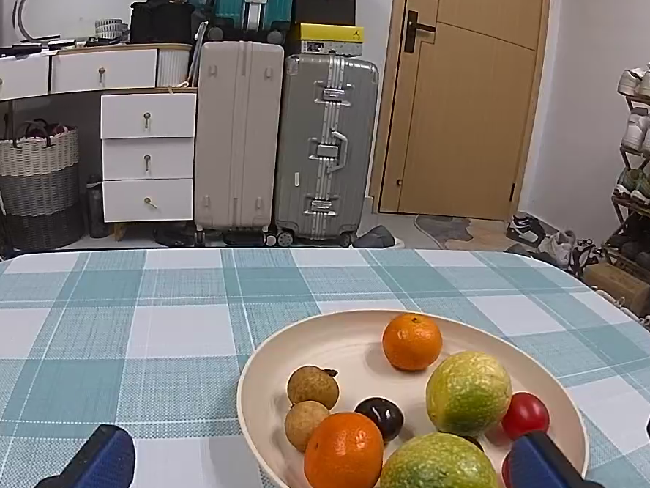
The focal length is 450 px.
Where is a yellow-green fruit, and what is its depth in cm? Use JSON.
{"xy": [469, 390], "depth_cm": 22.1}
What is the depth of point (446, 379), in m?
0.229
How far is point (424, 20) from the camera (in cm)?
188.2
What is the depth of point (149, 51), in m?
1.299
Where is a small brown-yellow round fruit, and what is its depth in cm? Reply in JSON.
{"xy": [302, 416], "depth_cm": 21.9}
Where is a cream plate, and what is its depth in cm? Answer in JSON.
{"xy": [334, 340], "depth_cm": 30.7}
